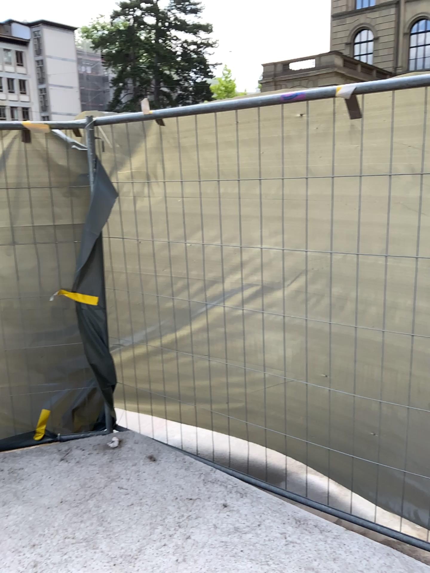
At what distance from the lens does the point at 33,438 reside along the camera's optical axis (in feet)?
9.12

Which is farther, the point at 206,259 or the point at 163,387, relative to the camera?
the point at 163,387

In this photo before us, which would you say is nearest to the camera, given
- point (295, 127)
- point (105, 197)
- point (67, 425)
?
point (295, 127)

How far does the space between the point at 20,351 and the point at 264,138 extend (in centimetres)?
184

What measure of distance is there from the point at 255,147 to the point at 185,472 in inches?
62.1

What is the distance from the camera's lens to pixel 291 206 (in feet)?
7.44

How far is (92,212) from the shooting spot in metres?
2.51

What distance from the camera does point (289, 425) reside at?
2.74 m

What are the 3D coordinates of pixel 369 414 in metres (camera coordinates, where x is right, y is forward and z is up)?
(0.77, 2.39, -0.65)

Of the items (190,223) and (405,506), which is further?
(190,223)

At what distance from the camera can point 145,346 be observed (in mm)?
3096

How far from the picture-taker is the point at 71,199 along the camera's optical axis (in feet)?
8.34

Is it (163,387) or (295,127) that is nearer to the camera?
(295,127)

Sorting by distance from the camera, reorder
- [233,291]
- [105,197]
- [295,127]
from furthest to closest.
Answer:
[233,291]
[105,197]
[295,127]

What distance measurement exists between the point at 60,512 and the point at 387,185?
1982mm

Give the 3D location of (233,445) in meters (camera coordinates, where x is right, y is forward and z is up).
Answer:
(0.10, 2.90, -0.98)

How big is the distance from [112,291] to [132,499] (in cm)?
139

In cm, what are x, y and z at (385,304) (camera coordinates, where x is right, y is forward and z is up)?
(78, 219, -9)

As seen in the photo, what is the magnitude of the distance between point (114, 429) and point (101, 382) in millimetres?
285

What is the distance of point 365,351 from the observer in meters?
2.36

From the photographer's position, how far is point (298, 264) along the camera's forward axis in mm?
2398

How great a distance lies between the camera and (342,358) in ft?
8.00

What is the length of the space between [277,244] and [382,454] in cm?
116
